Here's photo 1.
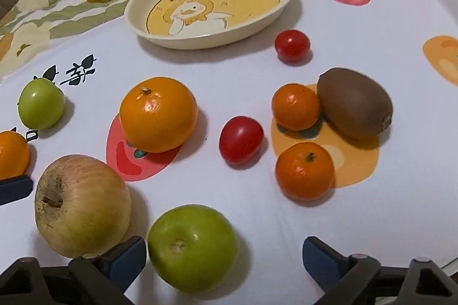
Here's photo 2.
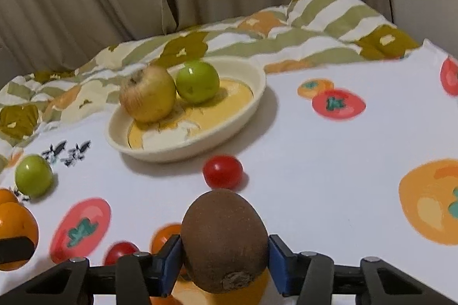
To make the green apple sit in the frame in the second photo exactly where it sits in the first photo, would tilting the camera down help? No
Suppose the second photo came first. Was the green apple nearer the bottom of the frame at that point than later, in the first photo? No
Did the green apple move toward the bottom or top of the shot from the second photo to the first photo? Bottom
